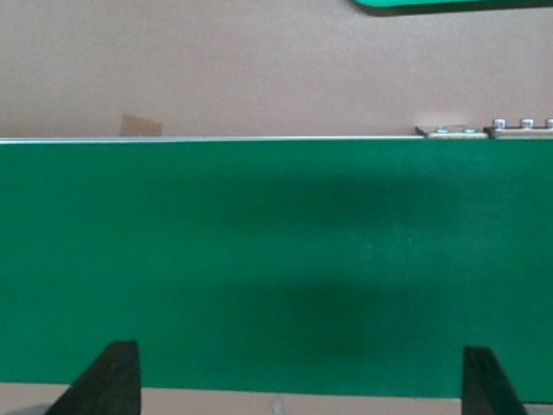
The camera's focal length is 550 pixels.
(1) I want the one farther from the camera, point column 140, row 216 or point column 479, row 175.
Solution: Point column 140, row 216 sits farther back.
(2) Between point column 529, row 226 and point column 334, row 10, which is nearer the lens?
Solution: Point column 529, row 226, it seems.
(3) how far away is point column 229, row 85 from the camera in this shot
Round it.
Solution: Approximately 37 cm.
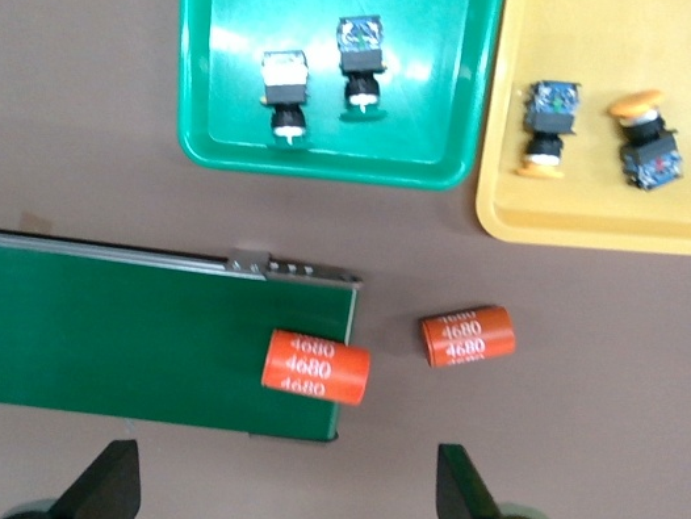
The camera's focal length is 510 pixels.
(4) I want the one farther from the camera, point column 427, row 66 or point column 413, row 361.
Solution: Point column 413, row 361 sits farther back.
(5) Between point column 632, row 411 and point column 146, row 197, which is nearer the lens?
Solution: Point column 146, row 197, it seems.
(6) how far away is point column 524, row 288 from the camera in this shot
Round it.
Solution: Approximately 50 cm.
